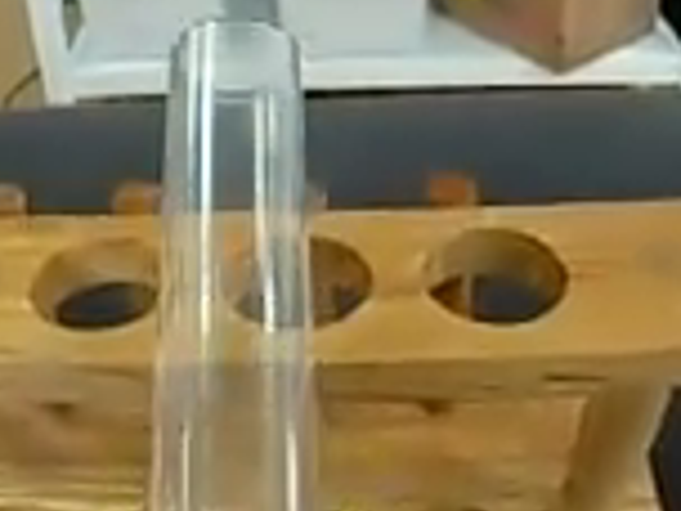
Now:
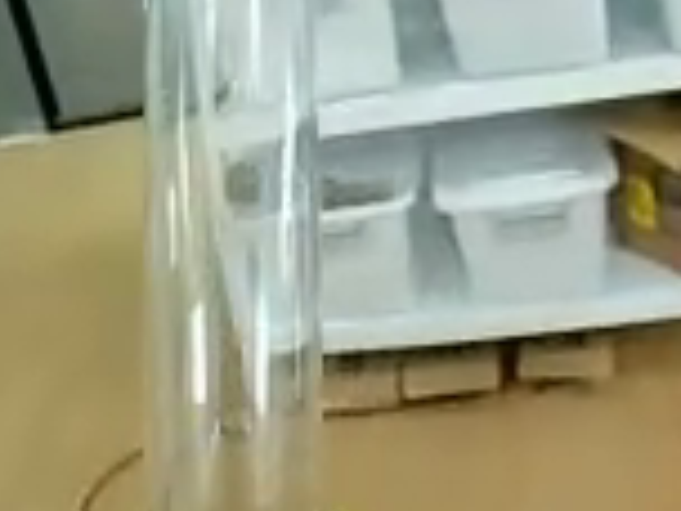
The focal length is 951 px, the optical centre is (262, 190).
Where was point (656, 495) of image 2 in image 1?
hidden
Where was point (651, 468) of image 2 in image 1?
hidden
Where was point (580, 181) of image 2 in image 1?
out of view
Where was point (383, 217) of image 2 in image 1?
out of view
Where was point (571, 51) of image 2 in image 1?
out of view
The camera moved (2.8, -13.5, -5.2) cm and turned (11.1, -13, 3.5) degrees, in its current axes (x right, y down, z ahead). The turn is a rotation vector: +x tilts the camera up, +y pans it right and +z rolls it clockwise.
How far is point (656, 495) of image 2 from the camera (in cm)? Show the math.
Match in image 1: hidden, so can't triangulate
Estimated depth ≈ 133.3 cm
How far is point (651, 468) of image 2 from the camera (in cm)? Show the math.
Match in image 1: hidden, so can't triangulate
Estimated depth ≈ 138.8 cm
